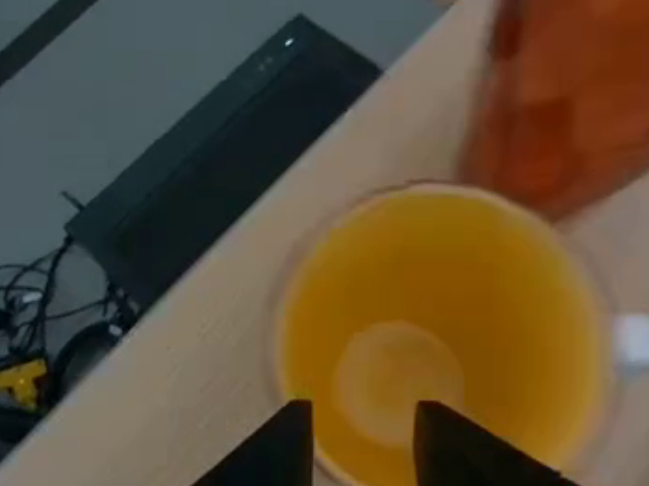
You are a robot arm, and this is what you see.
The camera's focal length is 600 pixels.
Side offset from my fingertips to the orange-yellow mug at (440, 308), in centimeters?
right 2.6 cm

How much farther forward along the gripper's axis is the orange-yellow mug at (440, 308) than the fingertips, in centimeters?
7.5 cm

